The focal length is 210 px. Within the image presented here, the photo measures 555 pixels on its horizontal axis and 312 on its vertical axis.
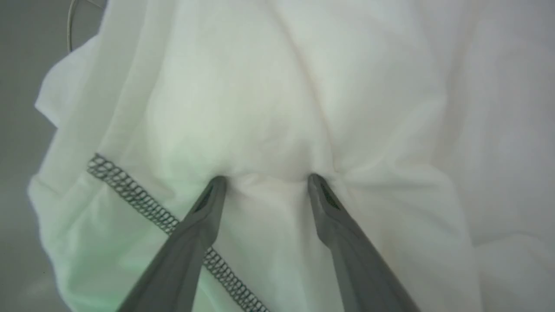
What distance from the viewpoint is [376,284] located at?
2.23 inches

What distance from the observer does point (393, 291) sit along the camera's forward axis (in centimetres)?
5.5
